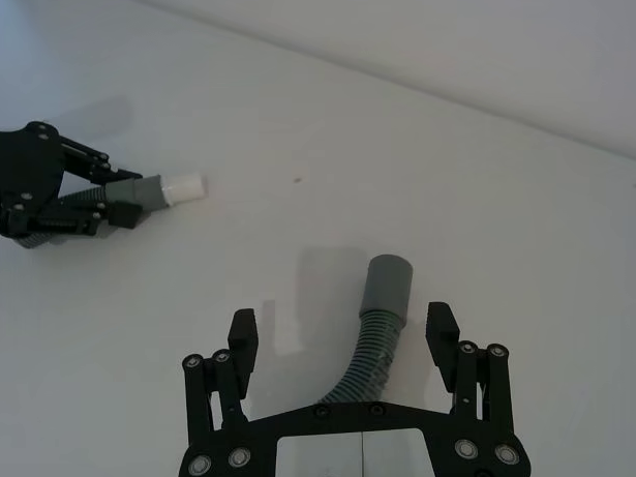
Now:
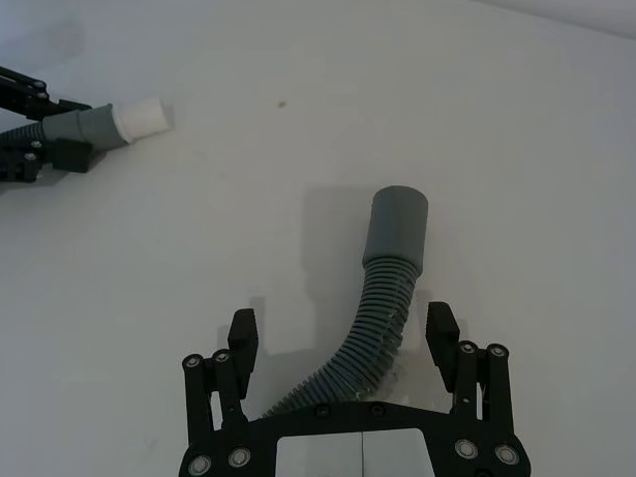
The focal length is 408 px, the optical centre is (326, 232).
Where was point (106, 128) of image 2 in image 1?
[154, 194]
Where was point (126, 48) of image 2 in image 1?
[169, 125]
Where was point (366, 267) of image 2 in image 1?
[362, 318]
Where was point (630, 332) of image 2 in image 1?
[571, 381]
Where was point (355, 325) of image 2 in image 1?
[352, 363]
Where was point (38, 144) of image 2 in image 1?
[103, 205]
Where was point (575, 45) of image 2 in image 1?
[537, 143]
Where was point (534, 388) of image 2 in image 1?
hidden
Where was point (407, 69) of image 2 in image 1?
[400, 157]
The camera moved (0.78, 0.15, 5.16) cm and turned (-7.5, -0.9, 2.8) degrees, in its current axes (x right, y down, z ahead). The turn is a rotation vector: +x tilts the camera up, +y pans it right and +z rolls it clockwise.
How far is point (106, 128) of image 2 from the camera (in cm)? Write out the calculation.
Match in image 1: (154, 194)
Lens distortion: small
With the camera's turn undone = (154, 194) rotated by (7.5, 0.9, -2.8) degrees = (155, 148)
Parallax in x = 155 - 106 = 49 px
Pixels from centre = 155 - 326 = -171 px
Depth = (focal length * move right - pixels from centre * move ahead) / parallax = (408 * 0.78 - (-171) * 5.16) / 49 = (318.24 - (-882.36)) / 49 = 1200.6 / 49 = 24.5 cm
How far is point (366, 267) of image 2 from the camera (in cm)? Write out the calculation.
Match in image 1: (362, 318)
Lens distortion: small
With the camera's turn undone = (362, 318) rotated by (7.5, 0.9, -2.8) degrees = (371, 262)
Parallax in x = 371 - 366 = 5 px, too small to triangulate
Depth by eye: about 18.3 cm
